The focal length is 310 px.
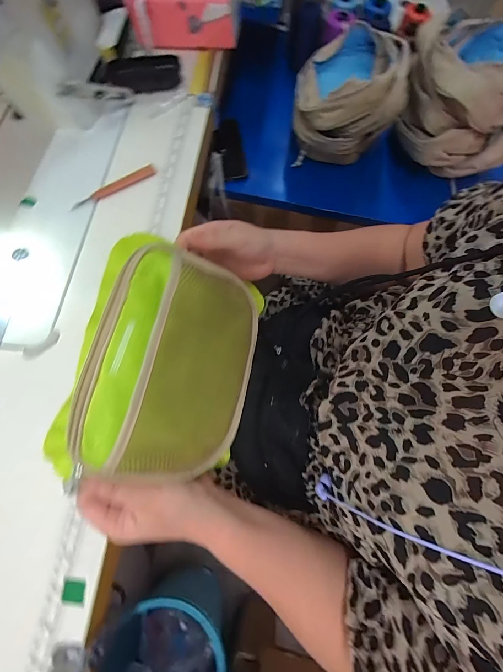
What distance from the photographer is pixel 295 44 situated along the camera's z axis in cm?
54.7

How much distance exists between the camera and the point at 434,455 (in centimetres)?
20.0

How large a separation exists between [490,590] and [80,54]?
26.25 inches

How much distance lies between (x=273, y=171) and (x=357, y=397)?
55.4 cm

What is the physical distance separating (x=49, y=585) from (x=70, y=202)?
43.7 centimetres

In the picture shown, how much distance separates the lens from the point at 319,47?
549 mm

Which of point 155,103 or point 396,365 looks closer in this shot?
point 396,365

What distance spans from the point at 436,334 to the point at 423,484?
0.341 ft

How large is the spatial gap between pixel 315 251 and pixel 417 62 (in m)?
0.512

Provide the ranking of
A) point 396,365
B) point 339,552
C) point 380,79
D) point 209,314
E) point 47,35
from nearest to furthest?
1. point 396,365
2. point 209,314
3. point 339,552
4. point 47,35
5. point 380,79

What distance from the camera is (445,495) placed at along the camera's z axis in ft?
0.612

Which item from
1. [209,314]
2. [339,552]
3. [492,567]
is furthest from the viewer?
[339,552]

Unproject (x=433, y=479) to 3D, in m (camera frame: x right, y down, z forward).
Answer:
(0.116, 0.090, 0.193)

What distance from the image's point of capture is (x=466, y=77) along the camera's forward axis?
0.418 m

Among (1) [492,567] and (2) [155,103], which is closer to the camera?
(1) [492,567]

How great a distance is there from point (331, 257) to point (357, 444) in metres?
0.220

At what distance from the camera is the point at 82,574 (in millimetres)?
325

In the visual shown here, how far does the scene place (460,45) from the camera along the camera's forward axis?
453 millimetres

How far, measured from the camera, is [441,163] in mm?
530

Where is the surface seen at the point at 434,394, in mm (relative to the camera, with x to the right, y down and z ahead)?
(136, 42, 219)

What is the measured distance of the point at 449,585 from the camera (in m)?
0.175

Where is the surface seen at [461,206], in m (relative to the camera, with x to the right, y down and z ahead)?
(0.218, -0.135, 0.286)
